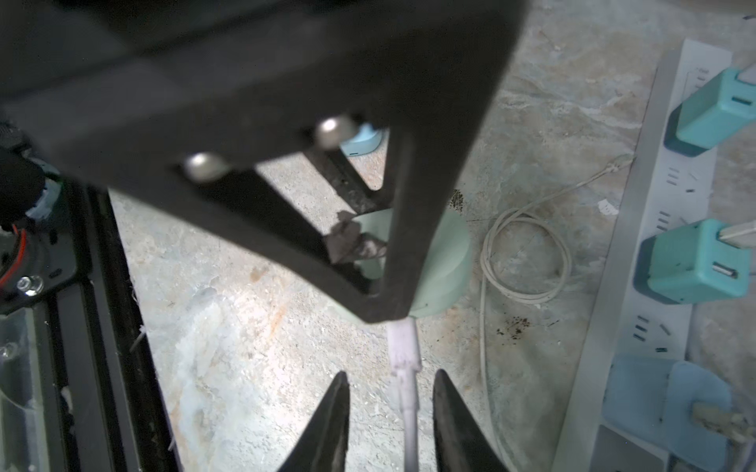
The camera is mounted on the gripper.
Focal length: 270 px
Which way is the teal adapter at (691, 268) from the gripper, left or right? Reply in plain English.
The lateral correction needed for the teal adapter at (691, 268) is to the right.
So is the power strip at (642, 327) left of the fingers, or right of them? Reply in plain English.
Relative to the end effector, the power strip at (642, 327) falls on the right.
Estimate how far from the lens the teal adapter at (691, 268) is. Use inches. Reply in plain English.
The teal adapter at (691, 268) is at a depth of 6.0 inches.
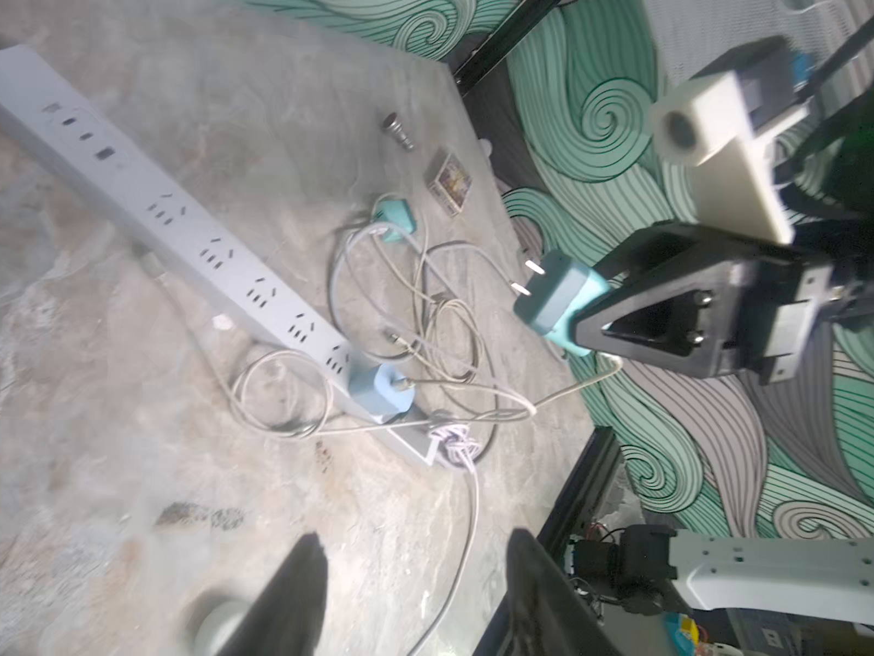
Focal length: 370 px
Which way is the teal charger at (568, 285) from the gripper, left or right? Reply in plain English.
The lateral correction needed for the teal charger at (568, 285) is to the right.
So is the power strip at (11, 85) left of the fingers, or right of them? Reply in plain English.
Relative to the end effector, the power strip at (11, 85) falls on the left.
Estimate how far from the lens the power strip at (11, 85) is. Use inches. Reply in plain English.
The power strip at (11, 85) is at a depth of 9.3 inches.
